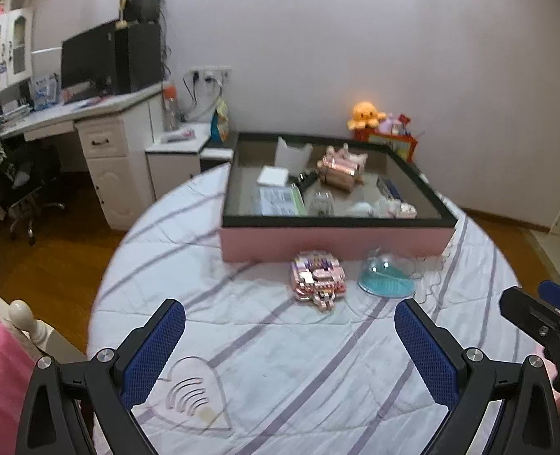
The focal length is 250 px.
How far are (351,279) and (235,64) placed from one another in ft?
4.447

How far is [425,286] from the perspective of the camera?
0.251 m

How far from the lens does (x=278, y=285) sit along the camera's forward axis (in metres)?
0.243

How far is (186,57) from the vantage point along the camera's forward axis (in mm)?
1133

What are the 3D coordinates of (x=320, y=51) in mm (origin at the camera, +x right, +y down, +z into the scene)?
(206, -935, 1109)

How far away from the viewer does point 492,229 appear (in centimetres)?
158.2

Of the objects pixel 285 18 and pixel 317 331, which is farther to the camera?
pixel 285 18

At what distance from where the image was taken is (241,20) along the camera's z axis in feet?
3.301

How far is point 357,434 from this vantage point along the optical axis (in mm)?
134

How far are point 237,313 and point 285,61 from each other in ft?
4.434

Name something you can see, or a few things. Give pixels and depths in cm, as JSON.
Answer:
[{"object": "pink toy", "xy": [318, 279], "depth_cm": 22.9}, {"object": "printed packet", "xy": [278, 199], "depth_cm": 29.4}, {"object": "striped bedspread", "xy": [293, 369], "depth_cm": 17.8}, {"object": "white cup", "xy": [291, 152], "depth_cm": 37.1}, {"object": "white box", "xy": [272, 175], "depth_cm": 35.6}, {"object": "shallow black-rimmed tray", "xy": [335, 245], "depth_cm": 25.9}]

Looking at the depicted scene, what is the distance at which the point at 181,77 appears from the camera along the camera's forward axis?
1.200 m

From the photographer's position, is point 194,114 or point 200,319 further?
point 194,114

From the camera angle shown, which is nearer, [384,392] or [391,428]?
[391,428]

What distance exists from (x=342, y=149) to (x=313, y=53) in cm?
107.1

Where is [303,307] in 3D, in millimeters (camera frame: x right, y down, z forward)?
(21, 73, 225)

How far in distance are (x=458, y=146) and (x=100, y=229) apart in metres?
2.355

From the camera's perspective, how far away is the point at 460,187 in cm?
154.1
